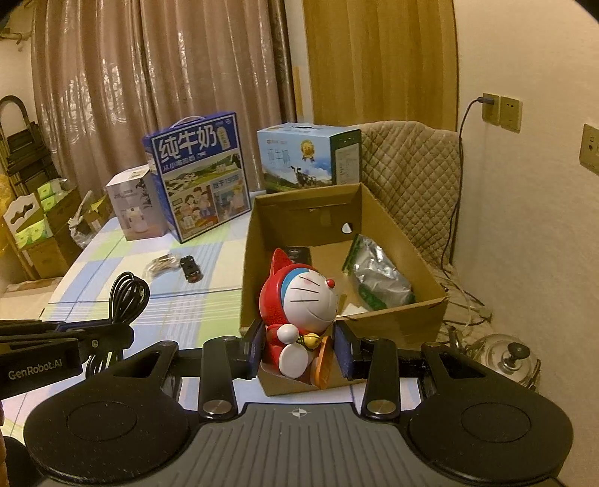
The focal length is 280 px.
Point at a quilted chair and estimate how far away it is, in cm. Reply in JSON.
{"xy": [412, 180], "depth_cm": 82.8}
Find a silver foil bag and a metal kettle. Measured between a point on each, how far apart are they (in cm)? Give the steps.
Silver foil bag: pixel (378, 277), depth ~ 38.8 cm
Metal kettle: pixel (505, 356), depth ~ 44.6 cm
Gap across the image ~ 37.0 cm
Depth gap = 44.6 - 38.8 = 5.8 cm
Distance = sqrt(gap across the image**2 + depth gap**2) = sqrt(37.0**2 + 5.8**2) = 37.5 cm
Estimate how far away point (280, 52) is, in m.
1.245
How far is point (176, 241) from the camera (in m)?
0.679
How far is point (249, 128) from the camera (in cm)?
149.2
